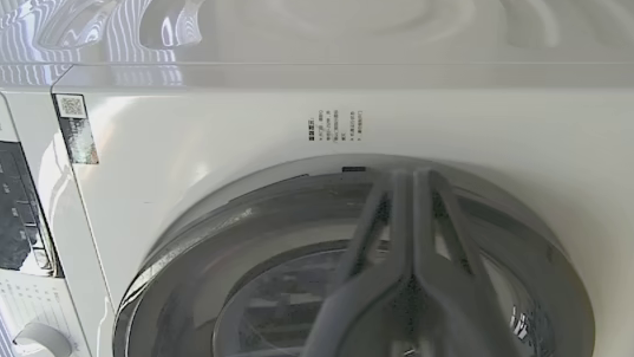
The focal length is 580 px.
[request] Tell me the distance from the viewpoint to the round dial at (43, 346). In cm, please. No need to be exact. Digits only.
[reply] 63
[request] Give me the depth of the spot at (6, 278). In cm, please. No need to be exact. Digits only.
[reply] 60
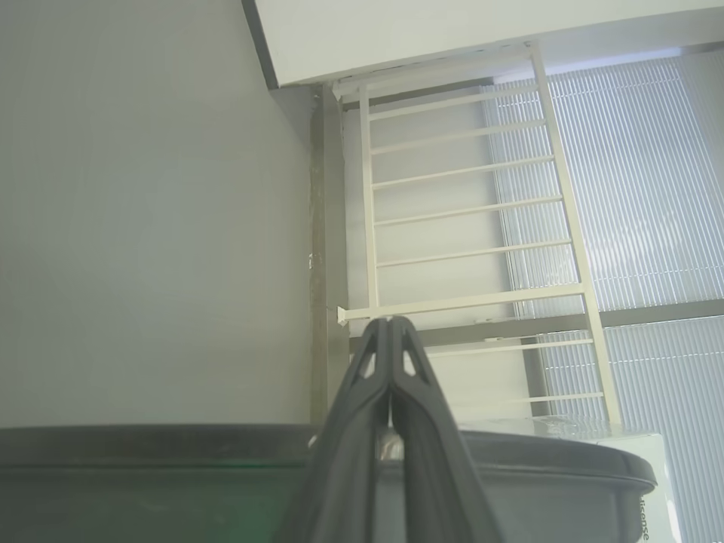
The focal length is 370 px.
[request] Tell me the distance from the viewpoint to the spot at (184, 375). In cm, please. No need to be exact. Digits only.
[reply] 71
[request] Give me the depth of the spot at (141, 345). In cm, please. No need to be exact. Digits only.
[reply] 63
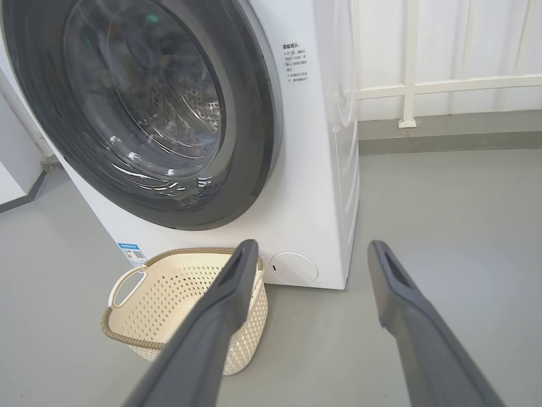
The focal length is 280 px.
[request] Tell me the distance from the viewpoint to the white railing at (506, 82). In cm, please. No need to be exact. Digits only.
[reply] 84
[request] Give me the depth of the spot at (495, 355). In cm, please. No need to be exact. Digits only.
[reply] 40
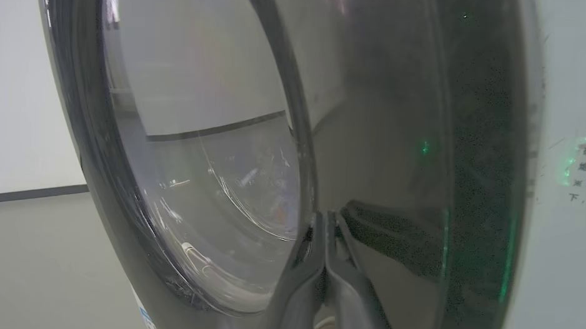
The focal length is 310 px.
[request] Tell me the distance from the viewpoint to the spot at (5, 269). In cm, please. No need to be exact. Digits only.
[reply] 82
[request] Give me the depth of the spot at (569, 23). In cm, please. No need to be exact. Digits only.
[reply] 9
